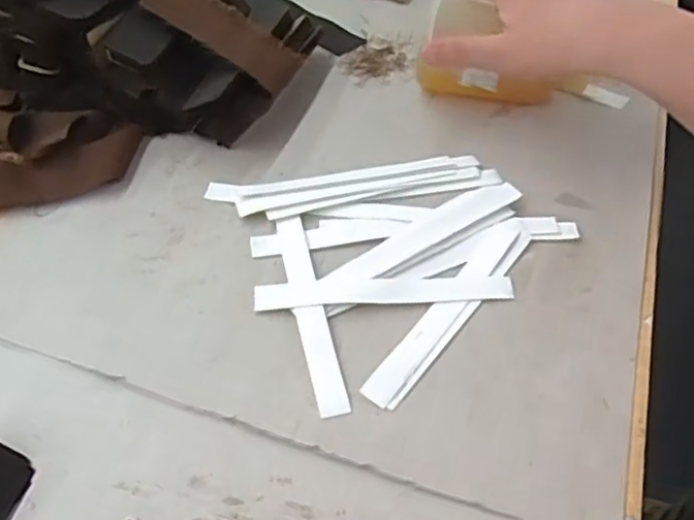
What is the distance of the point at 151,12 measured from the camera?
1.433 feet

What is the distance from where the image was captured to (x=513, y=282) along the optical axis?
0.37 m

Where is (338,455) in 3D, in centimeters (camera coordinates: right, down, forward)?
(-0.4, 8.9, 30.1)

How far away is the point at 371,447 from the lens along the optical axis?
304 millimetres

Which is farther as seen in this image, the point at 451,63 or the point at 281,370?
the point at 451,63

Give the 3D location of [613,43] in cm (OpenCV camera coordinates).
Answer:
(14.8, -12.0, 36.7)

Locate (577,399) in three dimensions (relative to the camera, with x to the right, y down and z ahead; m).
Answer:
(0.112, 0.068, 0.321)

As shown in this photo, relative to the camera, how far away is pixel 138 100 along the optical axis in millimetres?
437

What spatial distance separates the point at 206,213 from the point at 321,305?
0.10 m

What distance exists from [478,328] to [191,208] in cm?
18.8

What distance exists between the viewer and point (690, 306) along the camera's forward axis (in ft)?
2.14

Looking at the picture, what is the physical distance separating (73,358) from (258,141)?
0.19m

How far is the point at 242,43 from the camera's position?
0.46 m

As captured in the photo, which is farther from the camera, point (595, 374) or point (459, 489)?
point (595, 374)

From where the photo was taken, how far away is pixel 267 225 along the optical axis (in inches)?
15.57

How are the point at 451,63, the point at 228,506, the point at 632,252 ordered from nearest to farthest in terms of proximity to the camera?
1. the point at 228,506
2. the point at 632,252
3. the point at 451,63

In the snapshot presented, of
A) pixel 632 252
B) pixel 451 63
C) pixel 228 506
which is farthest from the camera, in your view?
pixel 451 63

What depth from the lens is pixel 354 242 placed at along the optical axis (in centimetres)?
38.9

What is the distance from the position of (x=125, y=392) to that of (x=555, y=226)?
25.8cm

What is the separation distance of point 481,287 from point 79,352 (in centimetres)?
21.5

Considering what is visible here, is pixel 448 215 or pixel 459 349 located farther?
pixel 448 215

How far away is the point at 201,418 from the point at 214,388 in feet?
0.05

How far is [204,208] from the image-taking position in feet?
1.34
